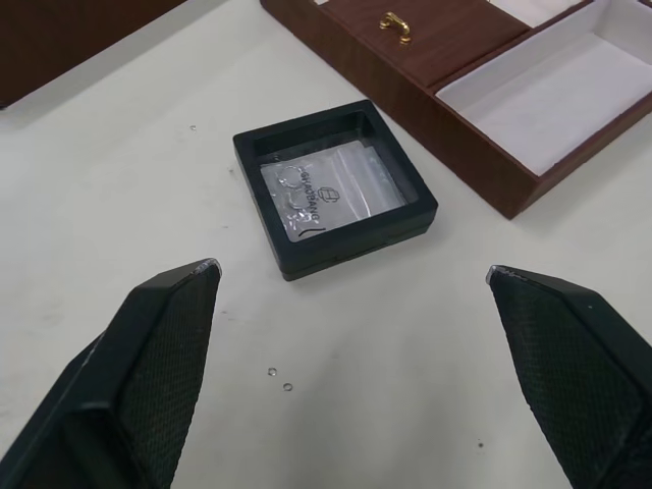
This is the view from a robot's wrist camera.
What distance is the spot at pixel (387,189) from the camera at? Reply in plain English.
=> From the viewpoint of this photo, the spot at pixel (387,189) is 177 millimetres away.
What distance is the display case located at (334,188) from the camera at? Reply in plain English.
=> From the viewpoint of this photo, the display case located at (334,188) is 179 millimetres away.
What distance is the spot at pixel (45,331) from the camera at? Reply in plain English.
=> From the viewpoint of this photo, the spot at pixel (45,331) is 144 millimetres away.
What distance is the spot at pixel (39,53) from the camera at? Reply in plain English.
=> From the viewpoint of this photo, the spot at pixel (39,53) is 203 millimetres away.
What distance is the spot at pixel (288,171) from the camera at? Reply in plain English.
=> From the viewpoint of this photo, the spot at pixel (288,171) is 183 millimetres away.
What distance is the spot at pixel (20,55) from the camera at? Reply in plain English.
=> From the viewpoint of this photo, the spot at pixel (20,55) is 196 millimetres away.
